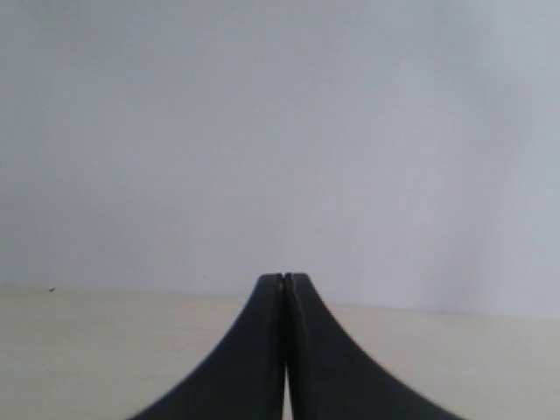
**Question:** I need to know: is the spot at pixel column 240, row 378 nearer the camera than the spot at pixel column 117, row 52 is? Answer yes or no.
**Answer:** Yes

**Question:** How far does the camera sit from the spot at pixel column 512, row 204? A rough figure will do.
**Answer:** About 70 centimeters

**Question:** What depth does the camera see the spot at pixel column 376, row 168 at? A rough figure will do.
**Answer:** About 67 centimeters

